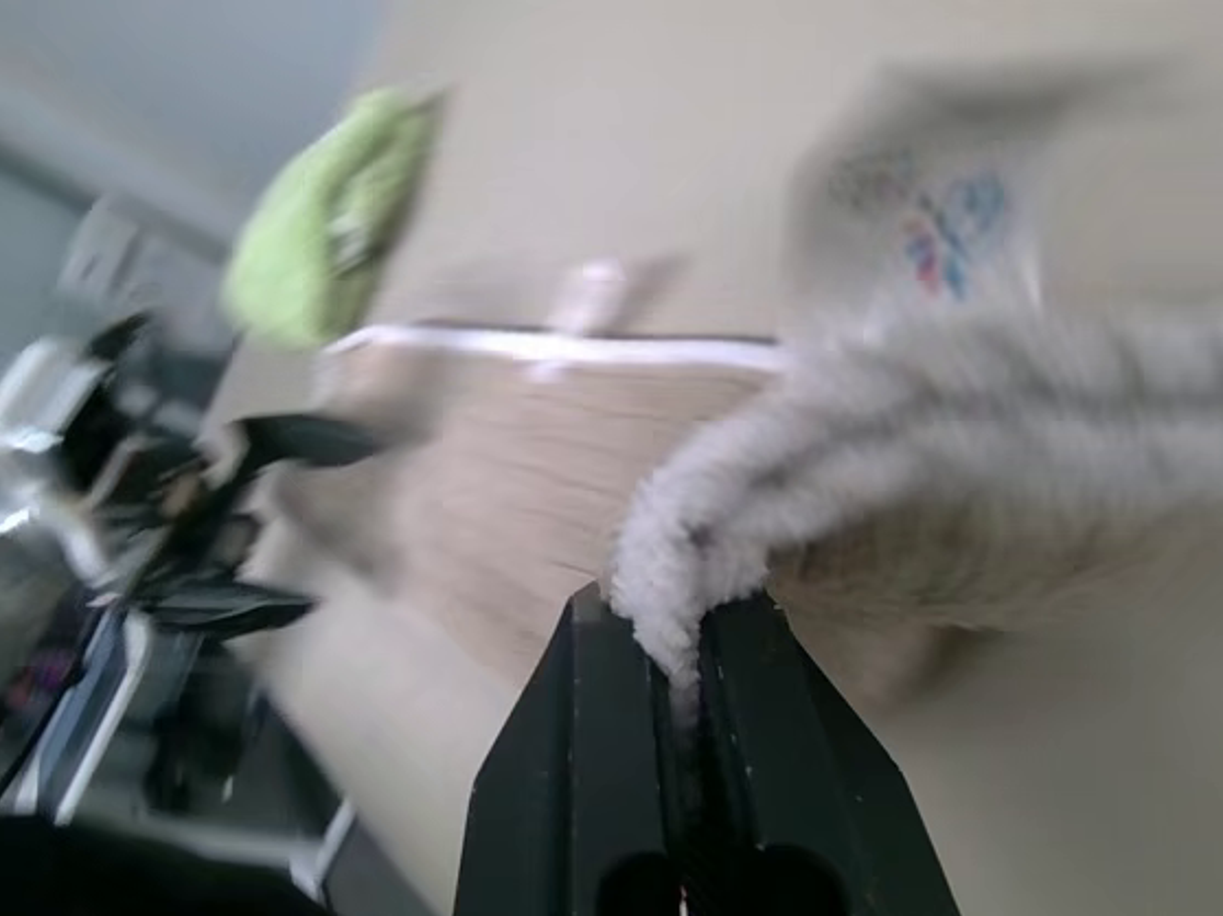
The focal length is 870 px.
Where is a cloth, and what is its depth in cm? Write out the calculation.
Position in the image: (303, 272)
Opposite edges: (272, 342), (384, 90)
Size in the image = √((384 - 272)² + (342 - 90)²) = 276 px
Real size ≈ 16.9 cm
Depth = focal length · real size / size in the image = 870 · 16.9 / 276 = 53.3 cm
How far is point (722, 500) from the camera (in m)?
0.08
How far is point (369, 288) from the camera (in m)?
0.51
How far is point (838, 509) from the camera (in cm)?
8.0
